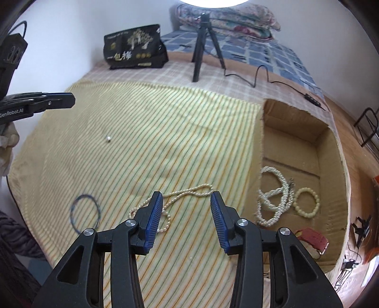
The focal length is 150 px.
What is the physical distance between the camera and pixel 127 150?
0.23m

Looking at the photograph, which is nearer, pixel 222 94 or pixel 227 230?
pixel 227 230

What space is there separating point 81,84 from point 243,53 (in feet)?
2.32

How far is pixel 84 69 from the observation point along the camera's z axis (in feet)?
1.38

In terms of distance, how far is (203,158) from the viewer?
223mm

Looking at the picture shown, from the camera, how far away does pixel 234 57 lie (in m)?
0.48

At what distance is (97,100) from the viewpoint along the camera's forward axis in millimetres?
318

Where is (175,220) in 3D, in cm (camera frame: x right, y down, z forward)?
(-1.4, 8.2, 17.9)

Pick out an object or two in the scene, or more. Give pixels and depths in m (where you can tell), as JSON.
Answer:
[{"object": "striped yellow cloth", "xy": [166, 133], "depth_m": 0.253}, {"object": "thin blue bangle", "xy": [71, 217]}, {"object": "cream bead bracelet", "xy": [306, 201]}, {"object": "thin pearl necklace", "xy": [189, 190]}, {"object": "small silver bead", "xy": [109, 138], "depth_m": 0.249}, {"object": "cardboard box", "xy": [330, 134]}]

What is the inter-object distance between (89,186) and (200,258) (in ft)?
0.68

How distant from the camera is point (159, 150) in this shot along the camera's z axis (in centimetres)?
23.2

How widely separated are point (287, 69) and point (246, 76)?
371 mm

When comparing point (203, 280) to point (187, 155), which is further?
point (187, 155)

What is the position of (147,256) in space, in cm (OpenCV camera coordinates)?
(-5.0, 13.1, 15.4)

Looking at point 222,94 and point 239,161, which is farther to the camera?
point 222,94

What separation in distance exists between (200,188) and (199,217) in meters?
0.04

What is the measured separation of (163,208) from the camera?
7.28 inches

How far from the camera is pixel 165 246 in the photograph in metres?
0.16
